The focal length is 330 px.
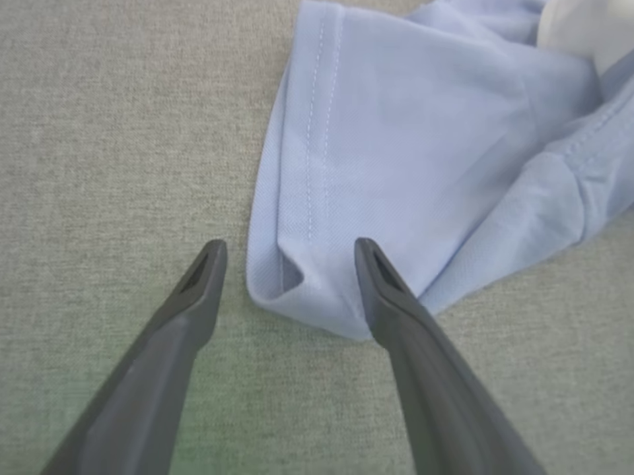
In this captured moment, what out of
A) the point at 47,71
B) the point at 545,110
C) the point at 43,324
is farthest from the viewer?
the point at 545,110

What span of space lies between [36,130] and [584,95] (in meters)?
0.231

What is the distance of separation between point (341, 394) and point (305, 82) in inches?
4.70

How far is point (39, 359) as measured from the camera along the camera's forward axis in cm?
9.3

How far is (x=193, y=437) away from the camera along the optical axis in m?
0.098

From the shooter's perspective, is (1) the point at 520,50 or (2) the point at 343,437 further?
(1) the point at 520,50

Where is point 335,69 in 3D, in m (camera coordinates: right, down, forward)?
(0.007, -0.069, 0.131)

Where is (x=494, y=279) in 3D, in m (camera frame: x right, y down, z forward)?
(0.066, 0.015, 0.128)

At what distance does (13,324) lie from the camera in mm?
93

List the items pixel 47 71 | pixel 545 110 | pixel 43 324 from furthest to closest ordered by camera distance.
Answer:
pixel 545 110 → pixel 47 71 → pixel 43 324

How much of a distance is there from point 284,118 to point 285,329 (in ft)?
0.271

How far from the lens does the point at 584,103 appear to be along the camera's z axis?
147mm

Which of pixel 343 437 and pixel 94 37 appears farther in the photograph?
pixel 94 37

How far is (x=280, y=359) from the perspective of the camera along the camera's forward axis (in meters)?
0.110

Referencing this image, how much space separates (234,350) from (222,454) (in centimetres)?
3.1

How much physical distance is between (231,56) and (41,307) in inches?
5.05

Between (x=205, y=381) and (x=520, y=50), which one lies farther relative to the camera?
(x=520, y=50)

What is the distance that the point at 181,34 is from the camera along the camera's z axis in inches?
5.56

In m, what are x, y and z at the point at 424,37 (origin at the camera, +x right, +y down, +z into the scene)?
(0.044, -0.082, 0.134)

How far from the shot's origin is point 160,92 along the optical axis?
0.128 meters

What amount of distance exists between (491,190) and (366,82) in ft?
0.222

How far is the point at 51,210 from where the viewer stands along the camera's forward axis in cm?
10.5

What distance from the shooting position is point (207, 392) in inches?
4.01
